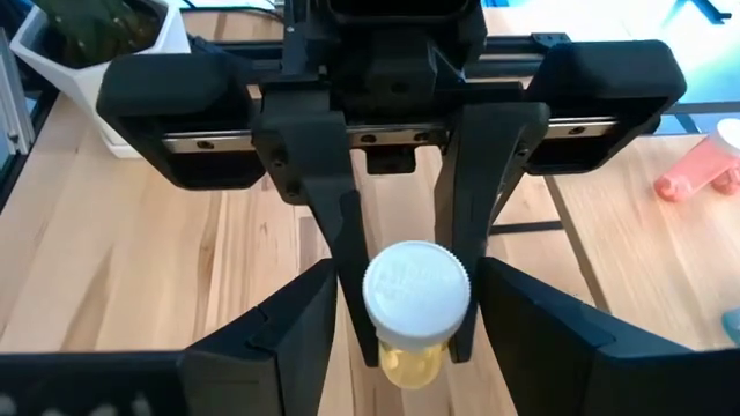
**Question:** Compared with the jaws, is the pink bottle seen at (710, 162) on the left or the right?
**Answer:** Right

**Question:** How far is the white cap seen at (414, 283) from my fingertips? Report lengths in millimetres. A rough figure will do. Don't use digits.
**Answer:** Seventeen millimetres

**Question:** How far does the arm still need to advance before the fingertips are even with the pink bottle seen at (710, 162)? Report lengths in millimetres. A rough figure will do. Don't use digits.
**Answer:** One hundred forty-six millimetres

